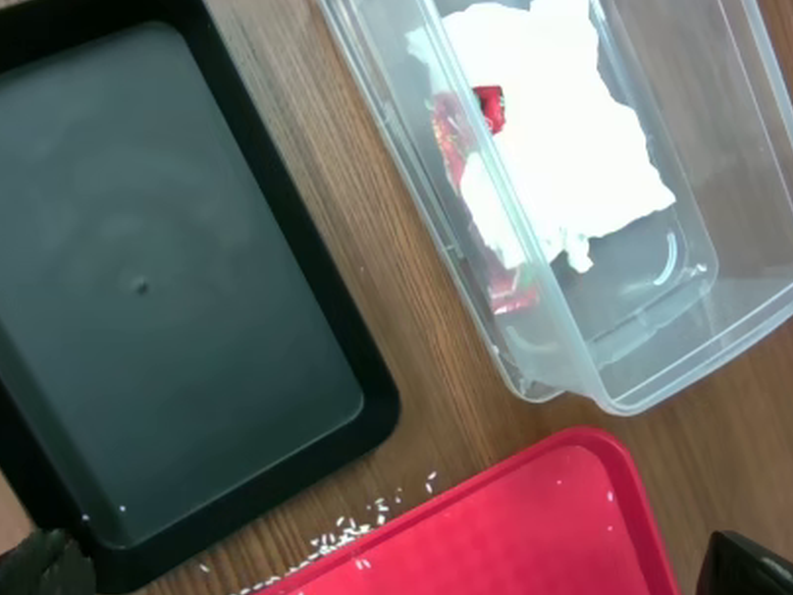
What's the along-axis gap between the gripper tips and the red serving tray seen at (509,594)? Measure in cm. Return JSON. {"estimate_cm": 23.0}
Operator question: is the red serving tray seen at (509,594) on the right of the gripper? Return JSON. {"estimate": true}
